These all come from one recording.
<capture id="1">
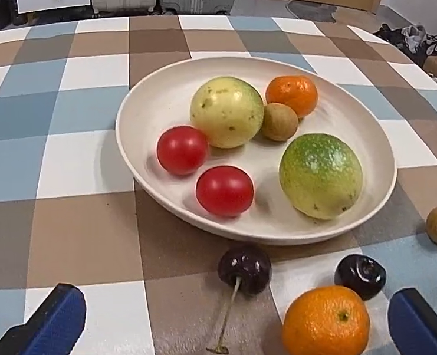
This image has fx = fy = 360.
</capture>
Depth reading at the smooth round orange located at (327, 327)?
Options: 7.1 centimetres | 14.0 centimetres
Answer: 14.0 centimetres
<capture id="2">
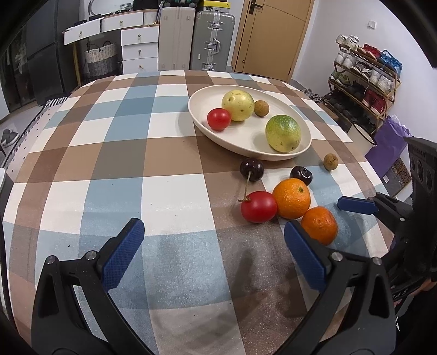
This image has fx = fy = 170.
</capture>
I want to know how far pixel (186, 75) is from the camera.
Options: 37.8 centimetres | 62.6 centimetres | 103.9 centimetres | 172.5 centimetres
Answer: 37.8 centimetres
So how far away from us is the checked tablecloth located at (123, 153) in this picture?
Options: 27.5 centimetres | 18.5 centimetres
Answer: 18.5 centimetres
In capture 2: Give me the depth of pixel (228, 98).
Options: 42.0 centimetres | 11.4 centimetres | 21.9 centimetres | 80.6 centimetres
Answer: 21.9 centimetres
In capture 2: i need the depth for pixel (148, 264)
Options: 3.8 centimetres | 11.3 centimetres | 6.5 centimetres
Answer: 11.3 centimetres
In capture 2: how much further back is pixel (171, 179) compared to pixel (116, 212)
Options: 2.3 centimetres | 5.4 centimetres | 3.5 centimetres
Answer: 3.5 centimetres
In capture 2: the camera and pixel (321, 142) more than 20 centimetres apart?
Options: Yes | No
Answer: Yes
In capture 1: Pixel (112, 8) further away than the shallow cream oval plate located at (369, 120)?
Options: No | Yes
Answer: Yes
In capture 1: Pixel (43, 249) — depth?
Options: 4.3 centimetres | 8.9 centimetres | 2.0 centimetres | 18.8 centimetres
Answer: 18.8 centimetres
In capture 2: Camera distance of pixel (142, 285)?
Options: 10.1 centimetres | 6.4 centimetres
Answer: 10.1 centimetres
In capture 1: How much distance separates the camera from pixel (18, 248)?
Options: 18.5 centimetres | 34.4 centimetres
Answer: 18.5 centimetres
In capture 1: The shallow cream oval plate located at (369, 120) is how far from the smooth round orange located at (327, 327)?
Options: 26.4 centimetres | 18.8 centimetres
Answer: 18.8 centimetres
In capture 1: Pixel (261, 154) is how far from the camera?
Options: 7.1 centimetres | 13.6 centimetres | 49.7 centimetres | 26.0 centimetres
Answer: 26.0 centimetres
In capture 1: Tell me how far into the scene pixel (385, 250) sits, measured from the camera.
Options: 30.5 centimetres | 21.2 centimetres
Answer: 21.2 centimetres
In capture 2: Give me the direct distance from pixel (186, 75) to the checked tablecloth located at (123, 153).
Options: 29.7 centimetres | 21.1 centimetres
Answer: 29.7 centimetres
